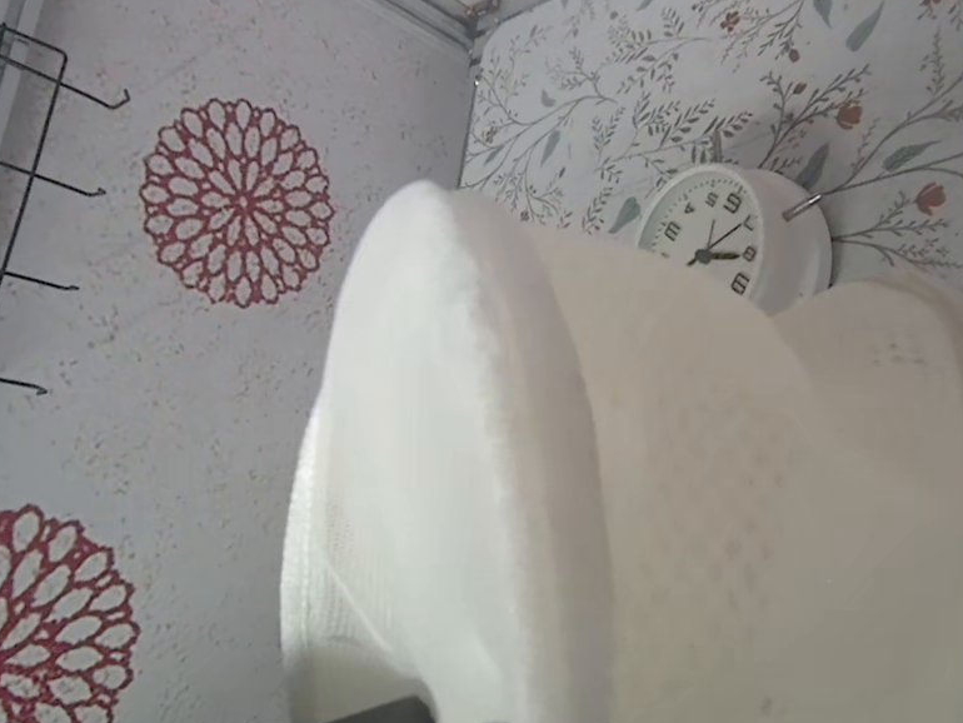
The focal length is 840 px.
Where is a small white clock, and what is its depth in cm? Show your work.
Position in the image: (717, 227)
Endpoints: (660, 186), (831, 273)
Span in pixels = sqrt((831 - 660)^2 + (273 - 186)^2) = 192 px
True span: about 11.2 cm
Distance = focal length * true span / span in pixels = 840 * 11.2 / 192 = 49.0 cm
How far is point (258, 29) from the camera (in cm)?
75.4
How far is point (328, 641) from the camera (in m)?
0.189
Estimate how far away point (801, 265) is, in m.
0.463
